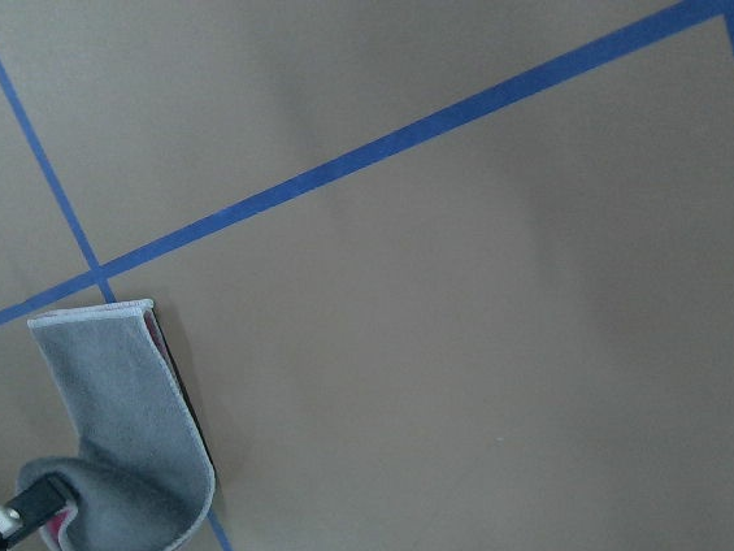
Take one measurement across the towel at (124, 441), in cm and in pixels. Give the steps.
Real span: about 12.5 cm
Edge pixels: (18, 481), (193, 417)
Span in pixels = sqrt((193 - 18)^2 + (481 - 417)^2) = 186 px
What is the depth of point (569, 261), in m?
0.276
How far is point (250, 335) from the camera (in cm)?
37.2
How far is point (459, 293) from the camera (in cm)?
30.4
